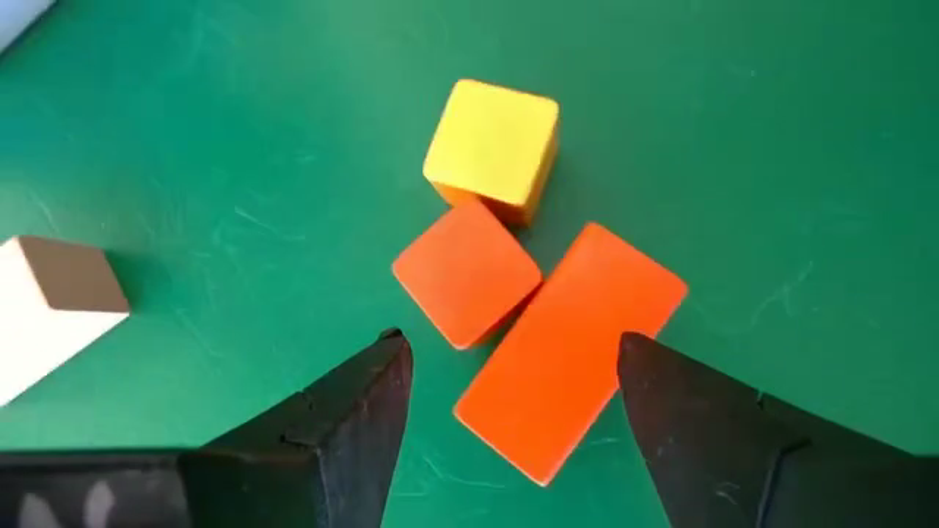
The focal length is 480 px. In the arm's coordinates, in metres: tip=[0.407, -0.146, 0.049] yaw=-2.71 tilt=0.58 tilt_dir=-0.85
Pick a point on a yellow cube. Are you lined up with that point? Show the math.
Yellow cube: pixel (493, 141)
Where the gripper would land: (520, 351)
Gap right in the image ≈ -0.005 m
Gap up in the image ≈ 0.052 m
Image right, in the arm's axes = (cos(yaw), sin(yaw)) = (cos(-2.71), sin(-2.71)) = (-0.908, -0.418)
Image up, in the arm's axes = (-sin(yaw), cos(yaw)) = (0.418, -0.908)
Move = gap right × image right + gap up × image up = -0.005 × (-0.908, -0.418) + 0.052 × (0.418, -0.908) = (0.026, -0.045) m
Target = tip + move = (0.407, -0.146) + (0.026, -0.045) = (0.433, -0.191) m
Distance to move = √(0.026² + (-0.045)²) = 0.052 m
Lined up (within 0.02 m)? 0.052 ≥ 0.02, so no
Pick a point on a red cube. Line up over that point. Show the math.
Red cube: pixel (465, 273)
Where the gripper would land: (520, 351)
Gap right in the image ≈ -0.013 m
Gap up in the image ≈ 0.019 m
Image right, in the arm's axes = (cos(yaw), sin(yaw)) = (cos(-2.71), sin(-2.71)) = (-0.908, -0.418)
Image up, in the arm's axes = (-sin(yaw), cos(yaw)) = (0.418, -0.908)
Move = gap right × image right + gap up × image up = -0.013 × (-0.908, -0.418) + 0.019 × (0.418, -0.908) = (0.020, -0.012) m
Target = tip + move = (0.407, -0.146) + (0.020, -0.012) = (0.427, -0.158) m
Distance to move = √(0.020² + (-0.012)²) = 0.023 m
Lined up to begin with (within 0.02 m)? 0.023 ≥ 0.02, so no
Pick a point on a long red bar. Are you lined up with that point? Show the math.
Long red bar: pixel (570, 352)
Where the gripper would land: (520, 351)
Gap right in the image ≈ 0.012 m
Gap up in the image ≈ 0.000 m
Image right, in the arm's axes = (cos(yaw), sin(yaw)) = (cos(-2.71), sin(-2.71)) = (-0.908, -0.418)
Image up, in the arm's axes = (-sin(yaw), cos(yaw)) = (0.418, -0.908)
Move = gap right × image right + gap up × image up = 0.012 × (-0.908, -0.418) + 0.000 × (0.418, -0.908) = (-0.011, -0.005) m
Target = tip + move = (0.407, -0.146) + (-0.011, -0.005) = (0.396, -0.151) m
Distance to move = √((-0.011)² + (-0.005)²) = 0.012 m
Lined up (within 0.02 m)? 0.012 < 0.02, so yes
